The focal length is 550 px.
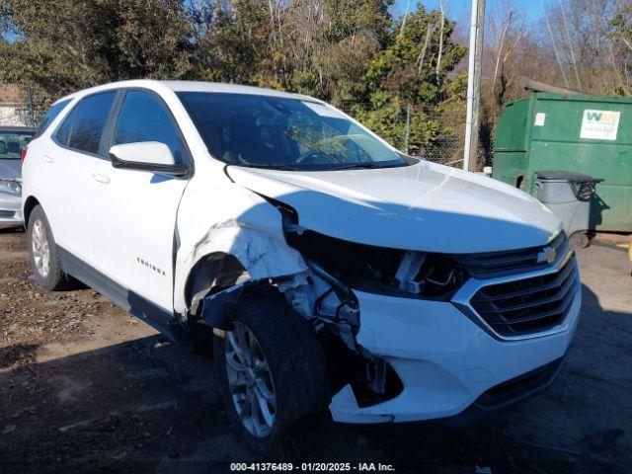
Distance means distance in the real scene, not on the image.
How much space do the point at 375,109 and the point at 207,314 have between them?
10.6m

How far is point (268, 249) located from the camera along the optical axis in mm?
2484

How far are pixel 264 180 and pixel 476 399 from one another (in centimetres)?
140

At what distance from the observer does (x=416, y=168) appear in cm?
371

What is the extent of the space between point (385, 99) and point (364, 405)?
11.1m

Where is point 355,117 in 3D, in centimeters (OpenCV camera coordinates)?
(92, -282, 1291)

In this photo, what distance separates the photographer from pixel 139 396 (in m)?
3.27

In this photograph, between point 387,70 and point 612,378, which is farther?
point 387,70

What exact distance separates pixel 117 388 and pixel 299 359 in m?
1.64

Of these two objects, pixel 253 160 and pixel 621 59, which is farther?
pixel 621 59

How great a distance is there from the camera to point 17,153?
27.5ft

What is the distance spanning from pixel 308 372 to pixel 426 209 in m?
0.90

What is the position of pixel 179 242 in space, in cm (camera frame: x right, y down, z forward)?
(-75, 3, 300)

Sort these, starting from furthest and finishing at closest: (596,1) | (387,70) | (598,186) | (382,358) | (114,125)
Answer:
1. (596,1)
2. (387,70)
3. (598,186)
4. (114,125)
5. (382,358)

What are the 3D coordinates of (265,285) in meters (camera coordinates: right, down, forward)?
(-0.24, 0.23, 2.55)

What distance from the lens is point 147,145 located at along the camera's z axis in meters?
3.13

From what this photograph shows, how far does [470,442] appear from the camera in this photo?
2.87 m

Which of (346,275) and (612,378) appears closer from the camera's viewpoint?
(346,275)

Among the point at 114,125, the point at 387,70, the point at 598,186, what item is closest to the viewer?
the point at 114,125

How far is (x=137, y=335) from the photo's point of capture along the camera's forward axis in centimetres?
420

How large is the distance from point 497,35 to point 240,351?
21.1 m

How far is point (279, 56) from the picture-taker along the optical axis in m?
13.6

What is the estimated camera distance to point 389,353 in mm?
2168
